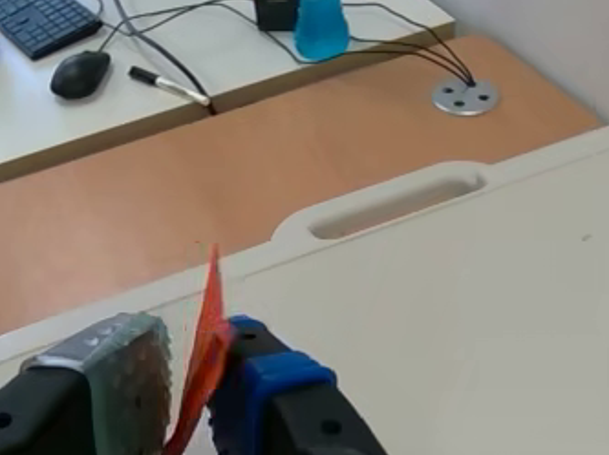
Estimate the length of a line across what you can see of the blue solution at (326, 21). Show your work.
Physical size ≈ 5.6 cm
Edge pixels: (299, 21), (344, 21)
Size in pixels = 344 − 299 = 45 px
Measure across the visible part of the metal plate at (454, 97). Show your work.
Physical size ≈ 7.1 cm
Edge pixels: (434, 97), (498, 97)
Size in pixels = 498 − 434 = 64 px
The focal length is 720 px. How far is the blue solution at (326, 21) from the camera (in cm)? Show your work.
Depth = focal length × physical size ÷ size in pixels = 720 × 5.6 ÷ 45 = 89.6 cm
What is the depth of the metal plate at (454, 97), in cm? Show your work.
Depth = focal length × physical size ÷ size in pixels = 720 × 7.1 ÷ 64 = 79.9 cm
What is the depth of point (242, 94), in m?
0.876
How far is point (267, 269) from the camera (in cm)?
36.8
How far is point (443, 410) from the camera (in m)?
0.306
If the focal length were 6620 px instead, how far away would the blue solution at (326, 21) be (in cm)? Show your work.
Depth = focal length × physical size ÷ size in pixels = 6620 × 5.6 ÷ 45 = 823.8 cm
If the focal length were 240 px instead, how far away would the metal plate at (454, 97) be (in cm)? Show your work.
Depth = focal length × physical size ÷ size in pixels = 240 × 7.1 ÷ 64 = 26.6 cm
